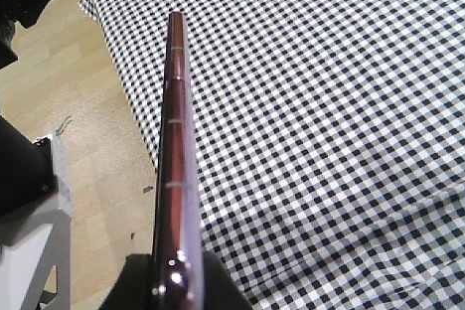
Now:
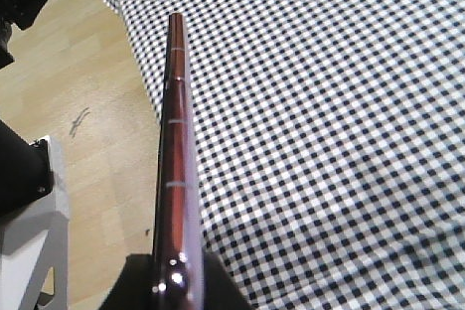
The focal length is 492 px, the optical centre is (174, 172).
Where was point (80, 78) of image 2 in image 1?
[63, 87]
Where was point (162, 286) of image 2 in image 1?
moved
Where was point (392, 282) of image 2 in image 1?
[363, 265]
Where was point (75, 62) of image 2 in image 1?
[56, 71]
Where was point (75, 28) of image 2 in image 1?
[55, 38]
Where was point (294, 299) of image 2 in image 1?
[271, 285]
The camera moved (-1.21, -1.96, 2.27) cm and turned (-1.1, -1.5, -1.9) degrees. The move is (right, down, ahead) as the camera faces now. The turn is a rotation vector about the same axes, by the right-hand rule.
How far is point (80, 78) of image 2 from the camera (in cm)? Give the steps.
In image 1: (63, 87)
Lens distortion: small
Corrected for the turn = (63, 87) rotated by (1.1, 1.5, 1.9) degrees = (79, 74)
Parallax in y = 74 - 78 = -4 px, too small to triangulate
Depth by eye ≈ 192.4 cm
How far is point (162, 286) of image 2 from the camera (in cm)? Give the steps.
In image 1: it moved, so can't triangulate
Depth by eye ≈ 9.3 cm
